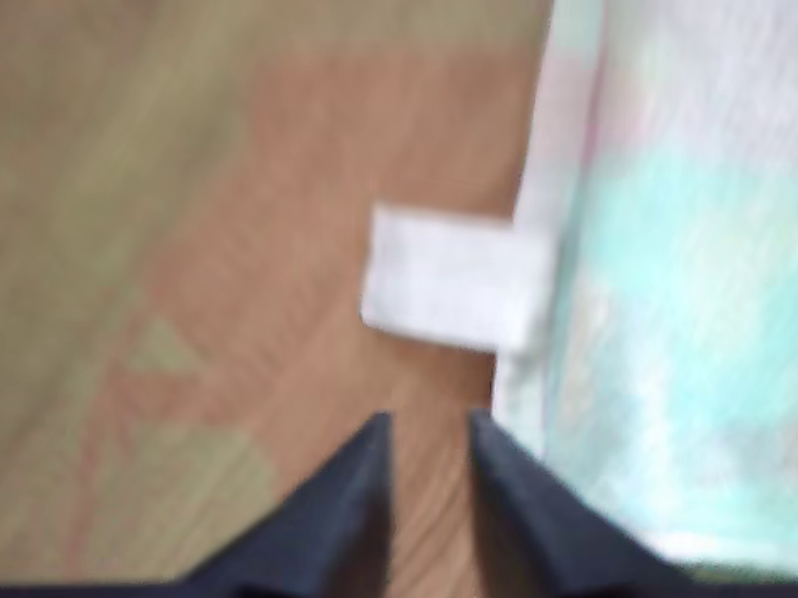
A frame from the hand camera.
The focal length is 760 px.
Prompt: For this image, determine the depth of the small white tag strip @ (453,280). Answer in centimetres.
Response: 19.3 centimetres

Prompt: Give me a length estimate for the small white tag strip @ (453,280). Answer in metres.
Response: 0.048 metres

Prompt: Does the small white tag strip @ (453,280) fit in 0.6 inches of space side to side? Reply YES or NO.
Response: NO

